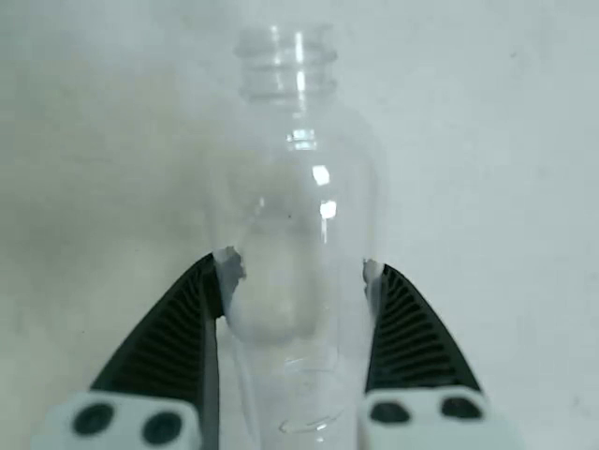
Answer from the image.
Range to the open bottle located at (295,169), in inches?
The distance between the lens and the open bottle located at (295,169) is 5.3 in.
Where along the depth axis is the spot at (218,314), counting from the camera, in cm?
Seen from the camera, the spot at (218,314) lies at a depth of 12.6 cm.
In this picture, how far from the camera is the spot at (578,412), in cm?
The camera is separated from the spot at (578,412) by 19.6 cm.
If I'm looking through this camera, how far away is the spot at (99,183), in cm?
Relative to the camera, the spot at (99,183) sits at a depth of 12.9 cm.
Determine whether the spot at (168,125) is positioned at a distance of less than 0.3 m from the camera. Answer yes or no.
Yes.
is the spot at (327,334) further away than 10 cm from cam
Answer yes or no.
Yes.
